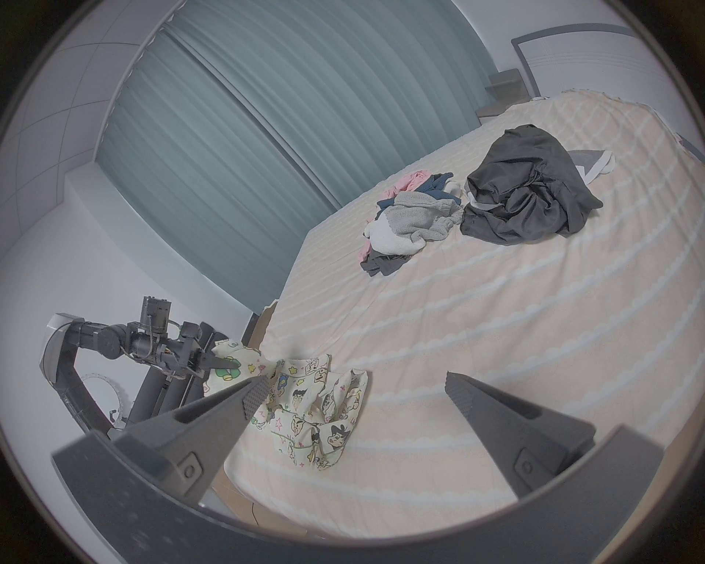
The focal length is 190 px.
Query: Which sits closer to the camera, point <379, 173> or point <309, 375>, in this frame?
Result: Closer: point <309, 375>
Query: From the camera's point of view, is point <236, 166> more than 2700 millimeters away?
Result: nope
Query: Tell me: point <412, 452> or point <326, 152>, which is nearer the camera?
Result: Point <412, 452>, I think.
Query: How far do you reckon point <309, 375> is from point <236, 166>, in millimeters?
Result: roughly 1597 millimeters
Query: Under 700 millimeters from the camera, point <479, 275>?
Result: yep
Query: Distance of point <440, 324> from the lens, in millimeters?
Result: I'd say 314 millimeters.
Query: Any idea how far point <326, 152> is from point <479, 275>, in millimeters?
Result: Approximately 1348 millimeters.
